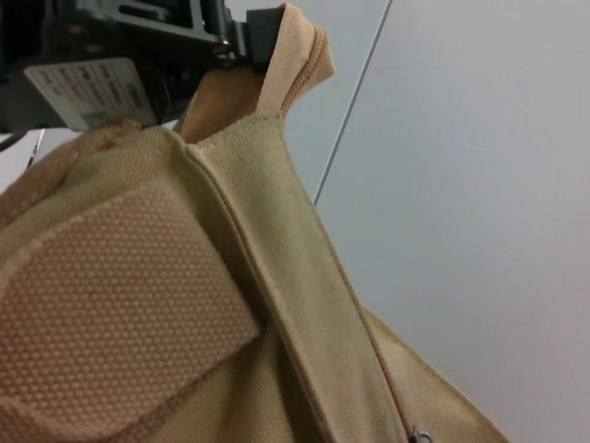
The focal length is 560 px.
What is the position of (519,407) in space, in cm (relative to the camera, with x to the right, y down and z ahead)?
(14.7, 12.4, 38.0)

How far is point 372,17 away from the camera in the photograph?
501 mm

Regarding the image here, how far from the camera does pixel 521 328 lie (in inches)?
15.53

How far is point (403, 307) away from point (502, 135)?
0.154 meters

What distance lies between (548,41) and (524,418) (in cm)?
28.1

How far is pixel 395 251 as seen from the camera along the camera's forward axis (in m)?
0.445

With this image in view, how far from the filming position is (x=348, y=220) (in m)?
0.469

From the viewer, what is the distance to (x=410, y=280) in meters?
0.434

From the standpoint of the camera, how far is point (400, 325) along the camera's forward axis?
427 millimetres

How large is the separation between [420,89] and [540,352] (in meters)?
0.226

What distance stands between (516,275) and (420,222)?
0.081 meters

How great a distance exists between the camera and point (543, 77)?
434mm

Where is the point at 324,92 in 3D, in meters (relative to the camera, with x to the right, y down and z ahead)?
(0.021, -0.117, 0.503)

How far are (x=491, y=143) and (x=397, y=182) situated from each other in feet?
0.255

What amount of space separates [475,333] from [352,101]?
219mm

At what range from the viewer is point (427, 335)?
1.368 feet

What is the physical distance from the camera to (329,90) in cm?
50.2

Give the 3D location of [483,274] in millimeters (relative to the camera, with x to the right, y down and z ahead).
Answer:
(134, 38, 414)
